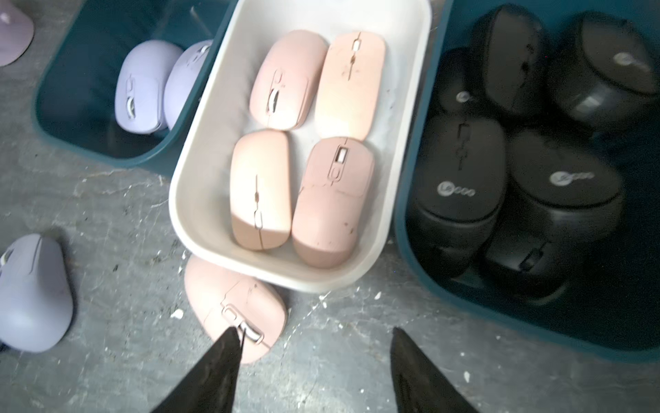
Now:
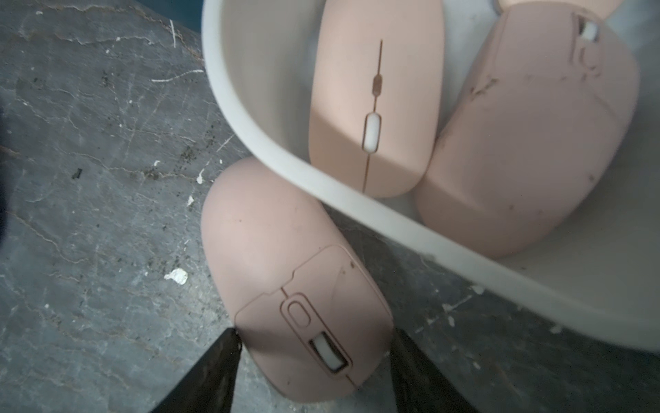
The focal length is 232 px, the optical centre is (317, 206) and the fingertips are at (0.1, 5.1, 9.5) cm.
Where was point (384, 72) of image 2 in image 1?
[259, 190]
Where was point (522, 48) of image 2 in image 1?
[312, 171]
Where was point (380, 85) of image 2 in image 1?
[258, 197]
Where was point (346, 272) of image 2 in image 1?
[252, 290]
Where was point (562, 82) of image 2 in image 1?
[324, 186]
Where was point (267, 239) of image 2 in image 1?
[213, 282]
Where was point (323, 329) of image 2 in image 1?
[243, 319]
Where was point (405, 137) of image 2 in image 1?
[275, 217]
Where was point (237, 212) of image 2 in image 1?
[198, 272]
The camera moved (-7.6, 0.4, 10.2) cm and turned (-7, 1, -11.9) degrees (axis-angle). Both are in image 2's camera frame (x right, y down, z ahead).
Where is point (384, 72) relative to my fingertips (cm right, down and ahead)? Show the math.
Match in image 1: (259, 190)
Lens distortion: small
Corrected for the turn = (259, 190) rotated by (7, -1, 11.9) degrees = (261, 149)
Shift in x = 261 - 384 = -123 px
Pixels from centre = 261 - 317 = -56 px
Depth = (focal length · move right - pixels from centre · move ahead) / shift = (232 · (-7.6) - (-56) · 10.2) / (-123) = (-1763.2 - (-571.2)) / (-123) = -1192 / (-123) = 9.7 cm
Right of the camera ≈ 2.8 cm
Down from the camera ≈ -5.2 cm
Offset = (right, down, depth) - fingertips = (2.8, -5.2, 9.7) - (0.1, 5.1, 9.5) = (2.7, -10.3, 0.2) cm
Between the fingers? no
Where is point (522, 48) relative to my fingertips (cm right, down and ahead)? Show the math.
Match in image 1: (312, 171)
Lens distortion: small
Corrected for the turn = (312, 171) rotated by (7, -1, 11.9) degrees = (318, 141)
Shift in x = 318 - 522 = -204 px
Pixels from centre = 318 - 317 = 1 px
Depth = (focal length · move right - pixels from centre · move ahead) / shift = (232 · (-7.6) - 1 · 10.2) / (-204) = (-1763.2 - 10.2) / (-204) = -1773.4 / (-204) = 8.7 cm
Right of the camera ≈ 7.7 cm
Down from the camera ≈ -5.5 cm
Offset = (right, down, depth) - fingertips = (7.7, -5.5, 8.7) - (0.1, 5.1, 9.5) = (7.6, -10.6, -0.8) cm
Between the fingers? no
